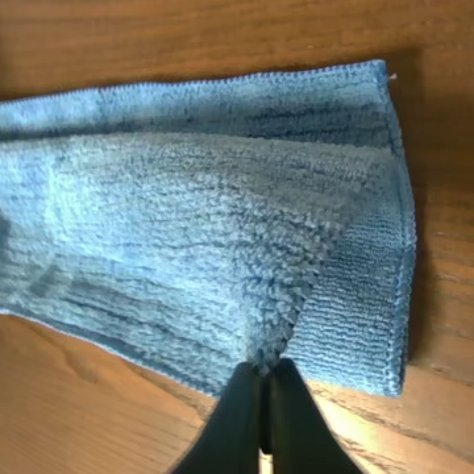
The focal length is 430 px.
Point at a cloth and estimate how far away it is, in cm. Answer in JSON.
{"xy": [174, 217], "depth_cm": 16.2}
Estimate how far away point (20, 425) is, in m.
0.26
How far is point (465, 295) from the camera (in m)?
0.14
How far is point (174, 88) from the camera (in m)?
0.19
